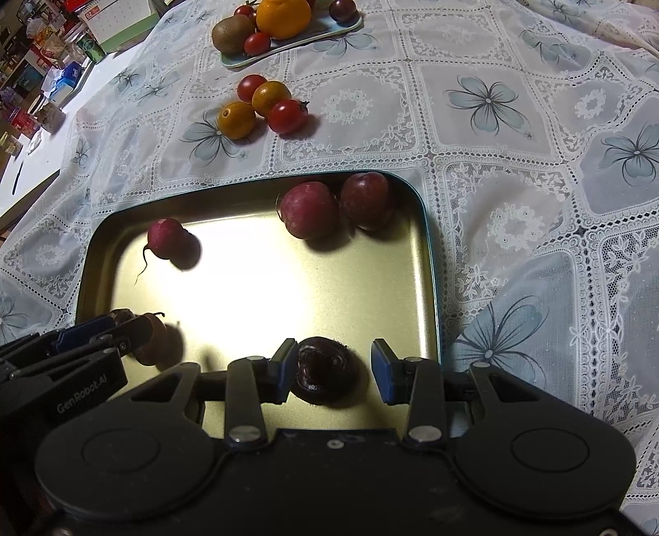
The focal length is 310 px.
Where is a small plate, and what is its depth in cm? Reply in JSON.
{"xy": [323, 27], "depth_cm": 30.8}
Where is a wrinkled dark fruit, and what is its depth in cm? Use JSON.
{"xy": [328, 373], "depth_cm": 17.5}
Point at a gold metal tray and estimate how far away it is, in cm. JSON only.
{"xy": [259, 287], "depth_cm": 22.8}
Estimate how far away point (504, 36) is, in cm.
24.9
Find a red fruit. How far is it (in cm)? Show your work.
Position in the image: (307, 209)
Edges: (284, 224), (335, 199)
Apparent size = √((335 - 284)² + (224 - 199)²) = 57 px
Real size ≈ 3.9 cm
Distance = focal length · real size / apparent size = 310 · 3.9 / 57 = 21.2 cm
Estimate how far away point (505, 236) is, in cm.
20.8
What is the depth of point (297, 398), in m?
0.20
